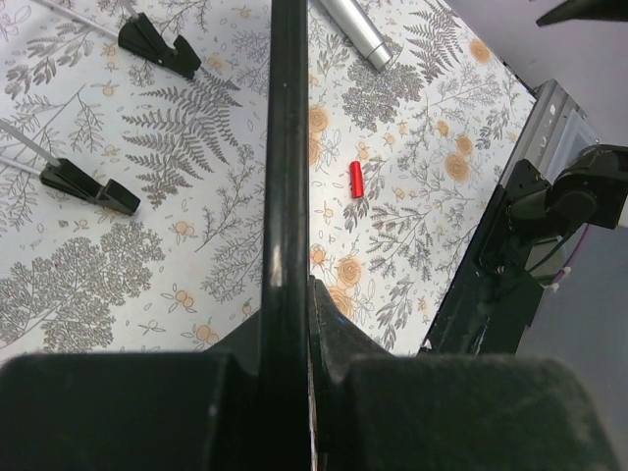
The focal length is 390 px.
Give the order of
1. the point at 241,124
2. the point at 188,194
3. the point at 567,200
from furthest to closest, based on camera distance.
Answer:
the point at 567,200, the point at 241,124, the point at 188,194

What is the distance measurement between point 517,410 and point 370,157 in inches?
17.03

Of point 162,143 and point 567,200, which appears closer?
point 162,143

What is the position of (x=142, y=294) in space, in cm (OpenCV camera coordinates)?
(-13.5, 4.6, 31.6)

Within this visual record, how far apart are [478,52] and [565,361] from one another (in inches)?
17.98

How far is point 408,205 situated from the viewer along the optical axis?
0.452 m

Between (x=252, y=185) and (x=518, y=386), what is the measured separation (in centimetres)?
35.8

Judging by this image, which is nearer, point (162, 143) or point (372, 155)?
point (162, 143)

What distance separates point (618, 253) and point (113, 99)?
733 mm

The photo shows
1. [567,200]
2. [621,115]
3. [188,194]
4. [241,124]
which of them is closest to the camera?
[188,194]

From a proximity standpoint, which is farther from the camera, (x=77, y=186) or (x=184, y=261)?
(x=184, y=261)

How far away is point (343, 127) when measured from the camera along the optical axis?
1.443 ft

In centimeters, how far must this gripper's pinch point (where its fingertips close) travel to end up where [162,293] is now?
21.2

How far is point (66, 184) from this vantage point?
296mm

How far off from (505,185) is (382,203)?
0.216 m

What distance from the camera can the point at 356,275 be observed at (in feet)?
1.319

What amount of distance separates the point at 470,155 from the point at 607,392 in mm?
372

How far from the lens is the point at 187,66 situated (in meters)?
0.361

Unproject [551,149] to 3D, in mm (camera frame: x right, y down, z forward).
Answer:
(384, -140, 595)

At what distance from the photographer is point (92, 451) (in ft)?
0.095

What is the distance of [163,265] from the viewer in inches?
12.90

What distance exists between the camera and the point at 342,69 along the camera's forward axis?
0.459 metres

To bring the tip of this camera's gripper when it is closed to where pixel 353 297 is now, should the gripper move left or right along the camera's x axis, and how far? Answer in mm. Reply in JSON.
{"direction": "right", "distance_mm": 50}

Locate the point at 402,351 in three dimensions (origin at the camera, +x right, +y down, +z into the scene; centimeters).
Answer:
(10.1, 11.8, 40.3)

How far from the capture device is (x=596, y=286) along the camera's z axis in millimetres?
561

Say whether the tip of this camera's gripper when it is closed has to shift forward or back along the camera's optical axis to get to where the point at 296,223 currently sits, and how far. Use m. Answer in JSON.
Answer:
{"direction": "back", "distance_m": 0.076}

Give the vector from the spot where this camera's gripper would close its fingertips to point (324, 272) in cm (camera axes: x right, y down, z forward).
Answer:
(1.9, 1.5, 23.8)
